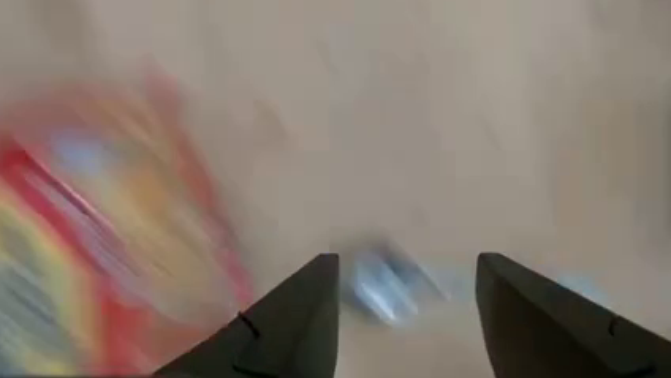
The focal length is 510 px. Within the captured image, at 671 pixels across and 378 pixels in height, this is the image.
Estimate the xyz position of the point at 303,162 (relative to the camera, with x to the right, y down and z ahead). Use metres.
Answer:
(-0.017, -0.014, 0.273)

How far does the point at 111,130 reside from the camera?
8.49 inches

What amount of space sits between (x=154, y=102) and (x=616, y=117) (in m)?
0.29

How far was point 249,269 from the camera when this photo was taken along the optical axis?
27.1 cm

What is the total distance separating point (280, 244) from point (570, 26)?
0.23 metres

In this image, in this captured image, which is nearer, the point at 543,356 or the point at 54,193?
the point at 543,356

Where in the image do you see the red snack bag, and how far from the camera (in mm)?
[56, 239], 203 mm

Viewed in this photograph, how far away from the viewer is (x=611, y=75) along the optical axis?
0.33 meters

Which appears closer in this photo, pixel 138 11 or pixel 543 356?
pixel 543 356

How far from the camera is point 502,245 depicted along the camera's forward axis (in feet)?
1.04

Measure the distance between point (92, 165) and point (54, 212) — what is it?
0.076 ft

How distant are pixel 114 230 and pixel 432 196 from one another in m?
0.17

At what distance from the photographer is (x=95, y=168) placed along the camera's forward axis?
0.21 m

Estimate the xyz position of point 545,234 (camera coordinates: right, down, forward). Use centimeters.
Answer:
(13.6, 3.0, 32.6)

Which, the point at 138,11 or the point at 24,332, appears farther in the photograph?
the point at 138,11

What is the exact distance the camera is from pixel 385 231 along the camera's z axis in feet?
0.96

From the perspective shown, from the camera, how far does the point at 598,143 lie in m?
0.33

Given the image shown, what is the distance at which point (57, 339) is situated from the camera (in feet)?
0.67
